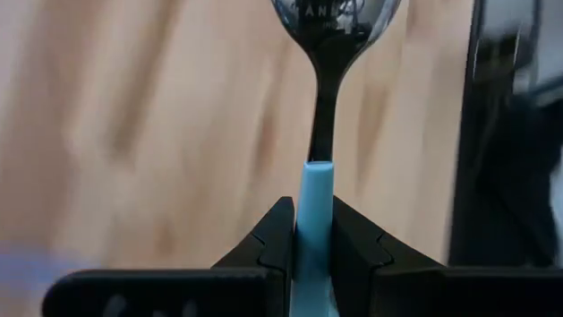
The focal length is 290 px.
Quick one: the spot at <17, 132> or the spot at <320, 211>, which is farther out from the camera?
spot at <17, 132>
Would you say the spot at <257, 250> lies more than 1 inch from where the camera is?
Yes
Give the depth of the spot at <320, 202> relative to the camera. In inches, please. Leave out the unit.
3.3
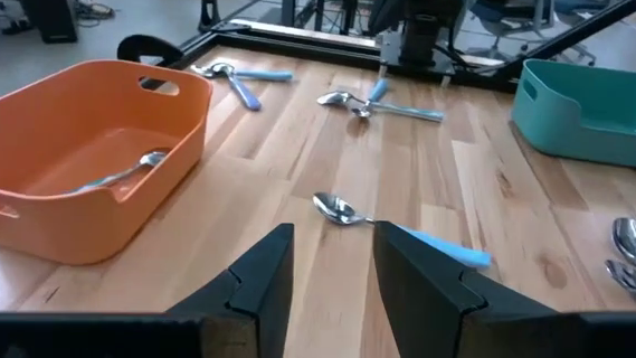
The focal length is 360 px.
Quick one: the spot at <312, 171> or the spot at <200, 226>, which is farther out from the camera?
spot at <312, 171>
Would you say the spot at <53, 64> lies more than 69 inches from where the camera is?
Yes
Give the depth of the spot at <499, 90> relative to the camera. In inches, please. Leave out the unit.
24.5
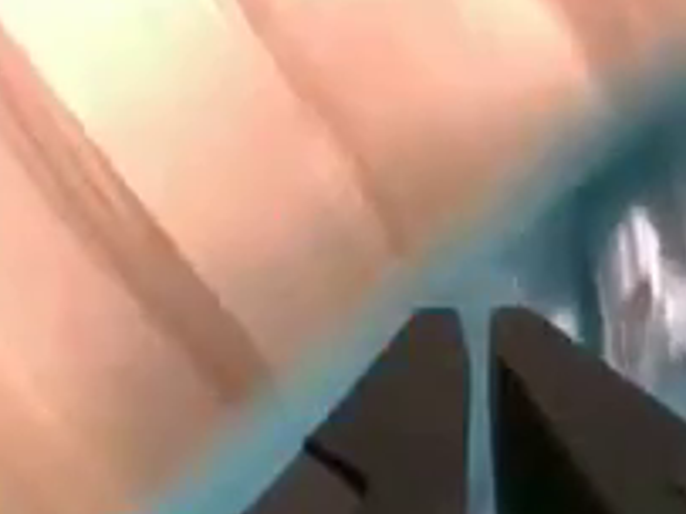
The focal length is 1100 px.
Quick one: the spot at <653, 316> or the spot at <569, 377>, which is farther out from the camera?
spot at <653, 316>
Would you say the spot at <626, 417> lies more than 5 inches from where the camera is?
No
Give the depth of the shiny spoon bowl near <660, 248> relative to the camera. In inches, please. Leave out the unit.
8.9
